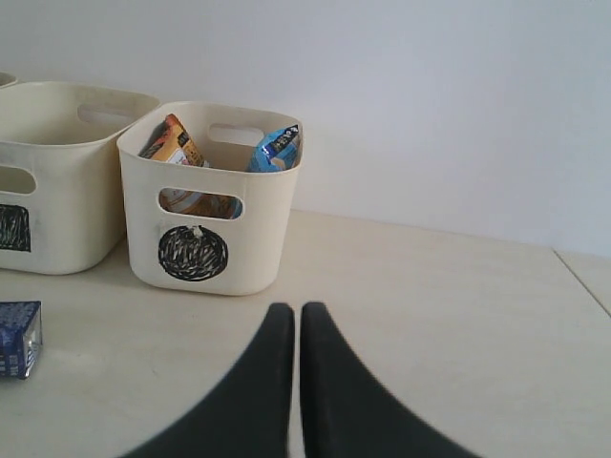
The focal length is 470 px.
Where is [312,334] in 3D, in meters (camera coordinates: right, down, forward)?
(0.002, 0.026, 0.097)

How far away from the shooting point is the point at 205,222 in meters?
0.441

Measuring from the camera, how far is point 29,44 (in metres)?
0.634

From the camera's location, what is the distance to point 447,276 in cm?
58.7

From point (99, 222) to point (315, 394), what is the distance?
0.460 metres

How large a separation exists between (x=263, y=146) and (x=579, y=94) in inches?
16.27

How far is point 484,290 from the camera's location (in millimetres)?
567

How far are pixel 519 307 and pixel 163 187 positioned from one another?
16.25 inches

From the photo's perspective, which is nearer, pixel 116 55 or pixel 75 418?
pixel 75 418

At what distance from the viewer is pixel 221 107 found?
0.636 meters

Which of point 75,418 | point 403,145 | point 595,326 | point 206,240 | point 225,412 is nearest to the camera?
point 225,412

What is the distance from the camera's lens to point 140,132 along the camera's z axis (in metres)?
0.509

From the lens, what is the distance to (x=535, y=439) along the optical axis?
37.2 cm

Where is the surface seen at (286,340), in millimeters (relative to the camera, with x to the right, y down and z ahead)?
(-3, 27, 95)

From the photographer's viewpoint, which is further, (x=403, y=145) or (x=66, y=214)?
(x=403, y=145)

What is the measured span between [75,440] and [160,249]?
181mm

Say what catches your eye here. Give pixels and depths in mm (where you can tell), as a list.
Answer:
- circle bin (211, 211)
- square bin (67, 191): 441 mm

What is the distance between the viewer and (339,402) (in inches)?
2.90
